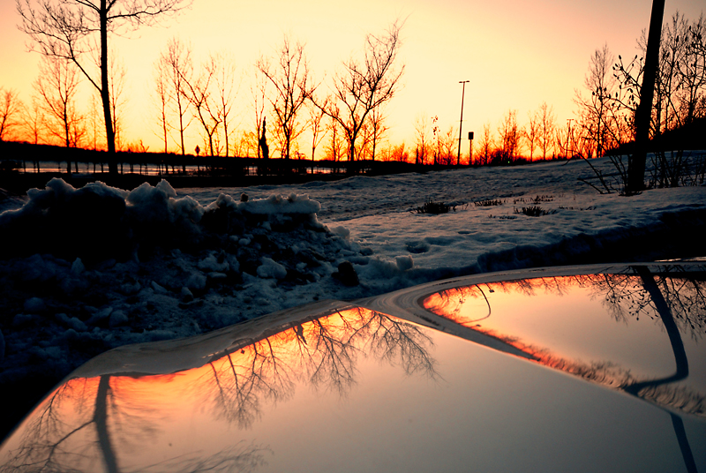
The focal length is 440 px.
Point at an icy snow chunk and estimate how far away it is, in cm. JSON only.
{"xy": [281, 205], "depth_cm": 292.2}
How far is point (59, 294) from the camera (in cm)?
188.1
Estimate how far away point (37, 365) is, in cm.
160.1
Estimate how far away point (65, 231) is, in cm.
207.5
